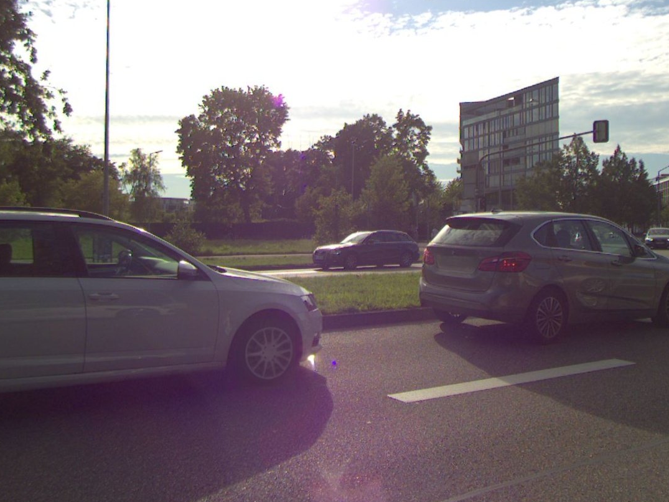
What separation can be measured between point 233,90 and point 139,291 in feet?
253

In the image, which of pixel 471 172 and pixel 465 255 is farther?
pixel 471 172

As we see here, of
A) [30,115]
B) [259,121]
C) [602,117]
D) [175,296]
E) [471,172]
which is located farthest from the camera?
[259,121]

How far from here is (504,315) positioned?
744 centimetres

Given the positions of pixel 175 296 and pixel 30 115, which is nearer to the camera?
pixel 175 296

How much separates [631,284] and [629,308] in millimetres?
368

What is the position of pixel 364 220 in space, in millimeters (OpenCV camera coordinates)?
(1970, -1917, 39988)

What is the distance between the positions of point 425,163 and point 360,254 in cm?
5226

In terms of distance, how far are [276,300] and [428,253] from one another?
342cm

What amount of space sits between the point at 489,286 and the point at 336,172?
70226mm

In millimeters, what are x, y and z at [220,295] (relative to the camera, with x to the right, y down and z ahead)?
(-951, 353, 5101)

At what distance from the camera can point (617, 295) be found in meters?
8.20

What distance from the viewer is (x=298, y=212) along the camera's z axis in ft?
241

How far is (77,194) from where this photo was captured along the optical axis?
255 feet

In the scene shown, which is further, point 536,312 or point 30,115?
point 30,115

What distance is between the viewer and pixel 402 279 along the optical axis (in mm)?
12495

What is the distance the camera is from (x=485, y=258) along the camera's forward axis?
7.42 metres

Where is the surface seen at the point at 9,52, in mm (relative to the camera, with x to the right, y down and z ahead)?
(-10234, -5999, 18543)

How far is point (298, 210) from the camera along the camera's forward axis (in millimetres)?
76920

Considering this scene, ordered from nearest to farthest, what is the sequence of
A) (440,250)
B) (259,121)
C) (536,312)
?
1. (536,312)
2. (440,250)
3. (259,121)

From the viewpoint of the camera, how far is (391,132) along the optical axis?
244ft

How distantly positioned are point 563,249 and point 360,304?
282cm

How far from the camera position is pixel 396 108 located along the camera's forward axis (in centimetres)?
7753
